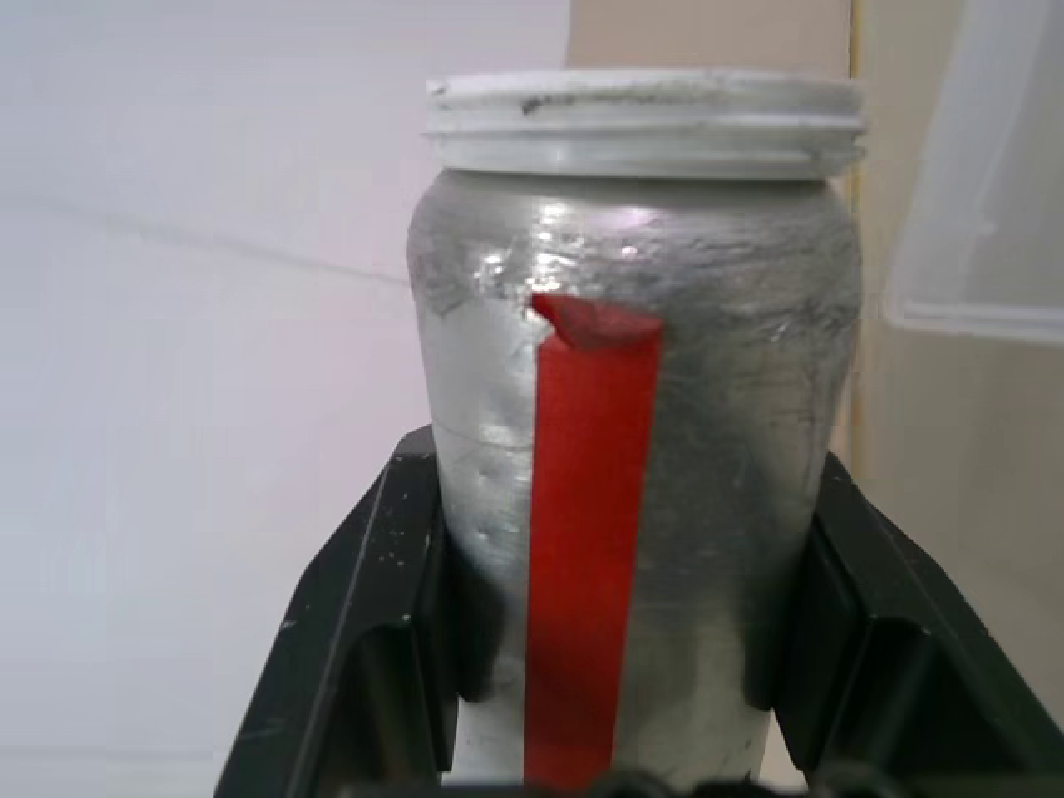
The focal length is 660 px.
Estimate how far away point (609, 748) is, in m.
0.070
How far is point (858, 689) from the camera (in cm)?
6.2
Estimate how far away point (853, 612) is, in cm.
6.1
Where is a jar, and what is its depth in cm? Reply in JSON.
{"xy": [630, 414], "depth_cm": 5.6}
